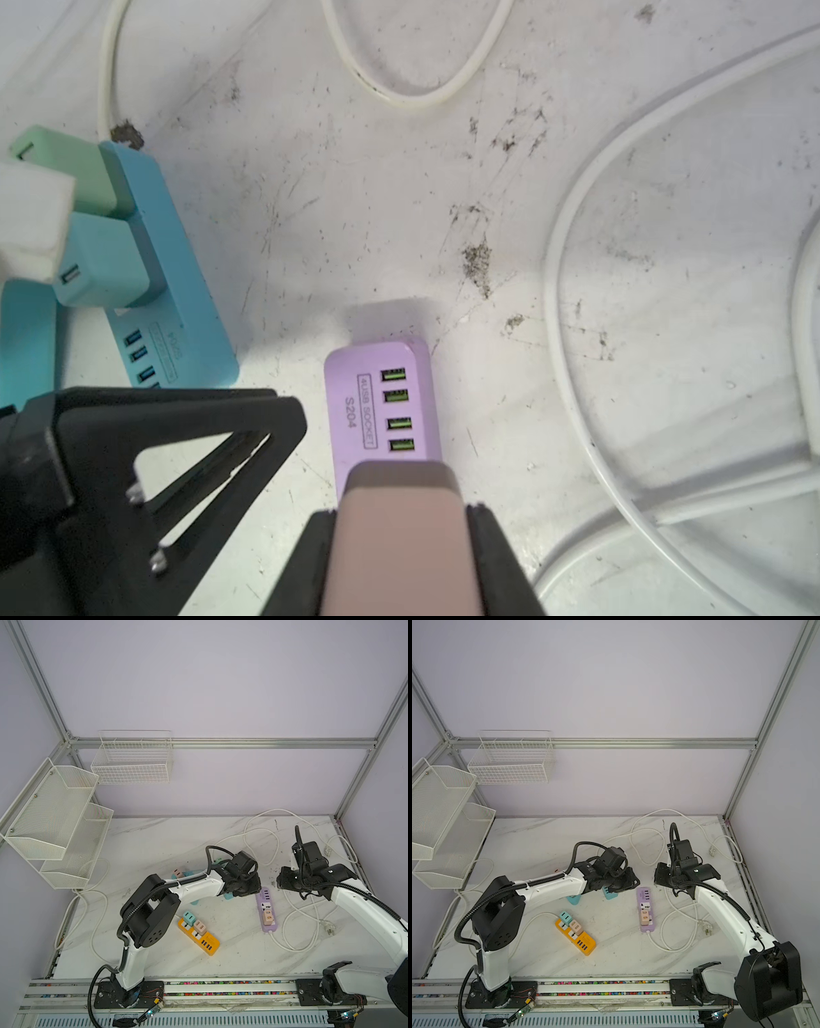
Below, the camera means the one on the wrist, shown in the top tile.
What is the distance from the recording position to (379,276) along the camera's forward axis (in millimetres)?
245

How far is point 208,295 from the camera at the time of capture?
0.886 feet

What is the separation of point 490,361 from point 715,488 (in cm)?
11.2

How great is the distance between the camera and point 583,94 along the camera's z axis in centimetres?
21.8

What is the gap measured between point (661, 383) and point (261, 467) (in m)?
0.183

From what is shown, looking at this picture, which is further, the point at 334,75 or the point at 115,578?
the point at 334,75

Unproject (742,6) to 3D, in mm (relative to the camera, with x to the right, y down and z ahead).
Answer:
(157, -133, 201)

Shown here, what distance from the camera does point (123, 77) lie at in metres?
0.289

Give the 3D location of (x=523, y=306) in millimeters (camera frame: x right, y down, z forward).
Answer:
(58, -1, 226)

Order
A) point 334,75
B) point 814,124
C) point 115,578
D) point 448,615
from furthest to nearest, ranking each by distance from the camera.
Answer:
point 334,75
point 814,124
point 115,578
point 448,615

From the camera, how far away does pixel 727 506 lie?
0.193 metres

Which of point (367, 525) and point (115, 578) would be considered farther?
point (115, 578)

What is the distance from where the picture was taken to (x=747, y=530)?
0.202 meters

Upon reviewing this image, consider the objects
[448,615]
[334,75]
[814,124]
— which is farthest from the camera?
[334,75]

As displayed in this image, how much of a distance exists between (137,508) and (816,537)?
0.266 meters

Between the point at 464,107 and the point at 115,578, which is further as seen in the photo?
the point at 464,107

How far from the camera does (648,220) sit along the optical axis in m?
0.212

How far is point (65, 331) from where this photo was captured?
302 millimetres

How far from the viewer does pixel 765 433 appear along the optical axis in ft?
0.661

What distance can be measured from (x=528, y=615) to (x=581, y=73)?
0.228 m

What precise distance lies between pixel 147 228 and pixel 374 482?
0.226 metres

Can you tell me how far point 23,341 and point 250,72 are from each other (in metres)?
0.216

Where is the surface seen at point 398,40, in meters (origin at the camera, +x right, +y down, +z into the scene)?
(-0.008, -0.144, 0.241)
